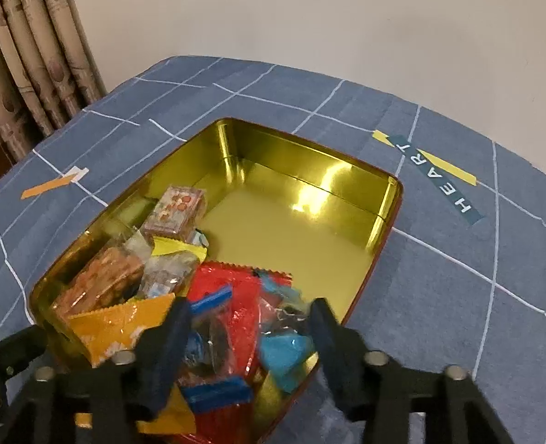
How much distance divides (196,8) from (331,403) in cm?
63.1

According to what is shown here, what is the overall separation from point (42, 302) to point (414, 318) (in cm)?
26.9

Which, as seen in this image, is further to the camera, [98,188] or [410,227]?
[98,188]

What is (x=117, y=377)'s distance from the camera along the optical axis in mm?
60

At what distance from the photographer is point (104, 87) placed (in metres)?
0.829

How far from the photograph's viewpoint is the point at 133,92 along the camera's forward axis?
0.433 m

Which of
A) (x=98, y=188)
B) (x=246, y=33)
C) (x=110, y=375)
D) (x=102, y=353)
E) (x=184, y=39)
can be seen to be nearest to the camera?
(x=110, y=375)

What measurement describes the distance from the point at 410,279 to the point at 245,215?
5.71 inches

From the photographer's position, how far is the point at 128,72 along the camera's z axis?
2.276 feet

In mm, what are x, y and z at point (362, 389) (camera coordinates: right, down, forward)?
(25, 44, 64)

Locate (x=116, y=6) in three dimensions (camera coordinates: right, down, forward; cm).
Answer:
(-40.1, -58.6, 50.6)

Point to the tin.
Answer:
(386, 204)

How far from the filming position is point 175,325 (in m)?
0.088

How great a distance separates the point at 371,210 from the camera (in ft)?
0.759

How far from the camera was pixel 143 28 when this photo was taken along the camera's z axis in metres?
0.530

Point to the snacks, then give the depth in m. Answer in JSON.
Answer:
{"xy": [218, 301], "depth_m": 0.136}

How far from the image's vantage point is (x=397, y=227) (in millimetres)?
228

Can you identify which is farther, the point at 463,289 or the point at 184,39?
the point at 184,39

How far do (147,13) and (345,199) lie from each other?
2.096 feet
